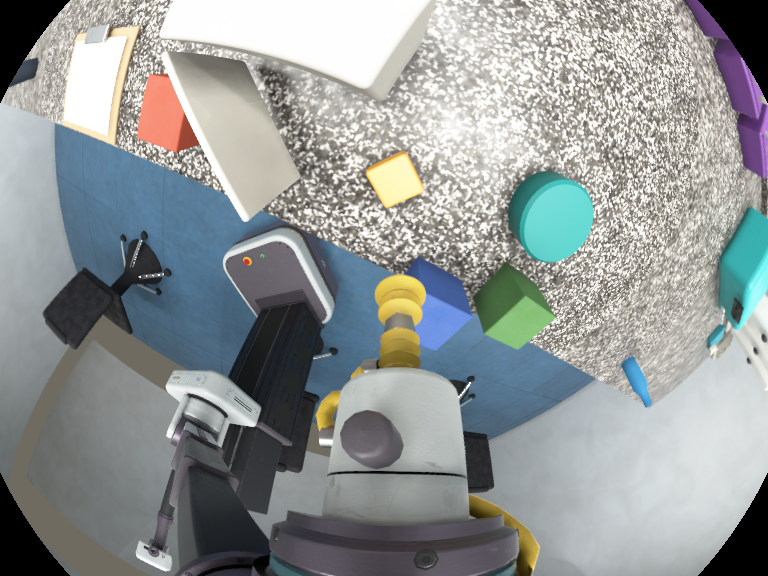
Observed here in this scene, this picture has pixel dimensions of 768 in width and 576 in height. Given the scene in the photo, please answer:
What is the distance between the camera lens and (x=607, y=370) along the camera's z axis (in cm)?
61.4

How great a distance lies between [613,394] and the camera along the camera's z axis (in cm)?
189.1

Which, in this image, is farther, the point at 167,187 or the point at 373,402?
the point at 167,187

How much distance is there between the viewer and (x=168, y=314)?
5.951 ft

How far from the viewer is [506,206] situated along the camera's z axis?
331 millimetres

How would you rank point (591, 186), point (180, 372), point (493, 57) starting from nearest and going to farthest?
1. point (493, 57)
2. point (591, 186)
3. point (180, 372)

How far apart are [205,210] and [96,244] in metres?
1.761

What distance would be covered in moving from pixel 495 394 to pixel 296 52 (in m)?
2.764

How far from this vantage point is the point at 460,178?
313 millimetres

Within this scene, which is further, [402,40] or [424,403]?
[402,40]

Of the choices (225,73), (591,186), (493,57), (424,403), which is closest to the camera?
(424,403)

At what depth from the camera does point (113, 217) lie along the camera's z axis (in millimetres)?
1176

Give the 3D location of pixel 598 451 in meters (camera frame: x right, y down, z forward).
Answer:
(2.363, 1.801, 1.704)

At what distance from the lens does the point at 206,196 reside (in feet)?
3.760

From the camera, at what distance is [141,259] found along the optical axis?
1.310 m

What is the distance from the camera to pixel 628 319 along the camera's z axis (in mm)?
463

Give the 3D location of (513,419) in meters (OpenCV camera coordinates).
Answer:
(1.688, 1.714, 2.750)

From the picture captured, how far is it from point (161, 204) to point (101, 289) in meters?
0.692

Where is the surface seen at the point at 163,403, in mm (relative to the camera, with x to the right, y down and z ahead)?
(-3942, 2065, 3055)

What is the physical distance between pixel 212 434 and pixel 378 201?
0.827 meters

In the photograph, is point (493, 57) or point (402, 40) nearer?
point (402, 40)

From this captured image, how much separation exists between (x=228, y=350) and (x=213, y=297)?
2.233 ft

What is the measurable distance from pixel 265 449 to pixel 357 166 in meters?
0.931
